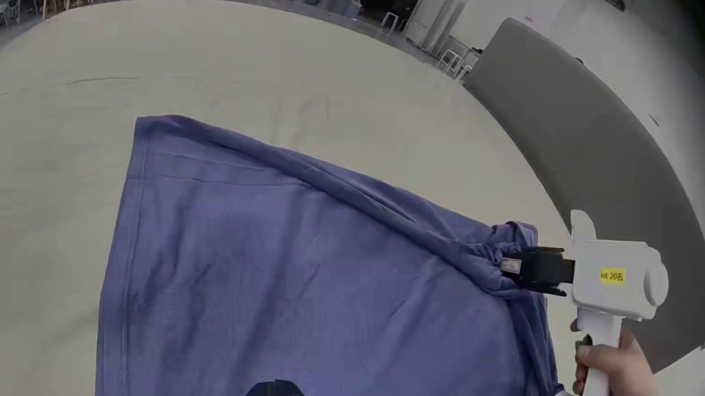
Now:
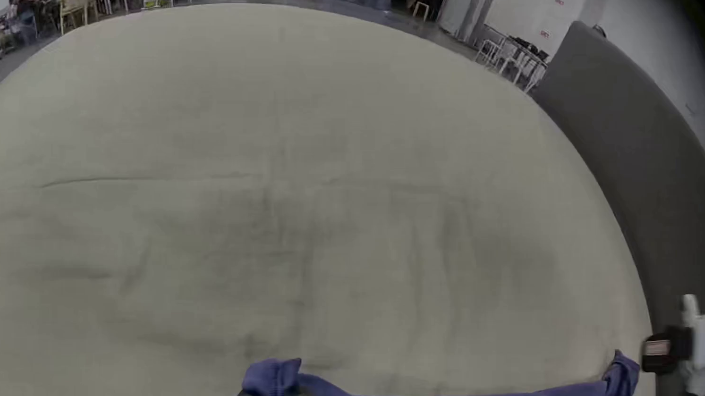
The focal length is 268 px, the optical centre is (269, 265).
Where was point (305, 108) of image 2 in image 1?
[238, 55]
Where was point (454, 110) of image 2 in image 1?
[361, 68]
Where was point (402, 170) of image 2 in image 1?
[296, 83]
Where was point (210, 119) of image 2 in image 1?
[176, 56]
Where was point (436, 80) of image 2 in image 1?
[355, 53]
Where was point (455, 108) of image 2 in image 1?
[363, 67]
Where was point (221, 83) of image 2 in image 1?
[186, 42]
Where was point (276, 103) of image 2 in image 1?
[219, 52]
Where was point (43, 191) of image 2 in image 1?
[61, 86]
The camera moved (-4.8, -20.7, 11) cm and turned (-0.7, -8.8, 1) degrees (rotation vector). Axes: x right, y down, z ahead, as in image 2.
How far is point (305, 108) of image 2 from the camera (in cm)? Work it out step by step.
Same point in image 1: (238, 55)
Lens distortion: too large to triangulate
Depth by eye ≈ 29.7 cm
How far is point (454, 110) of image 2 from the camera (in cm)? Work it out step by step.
Same point in image 1: (361, 68)
Lens distortion: too large to triangulate
Depth by eye ≈ 36.4 cm
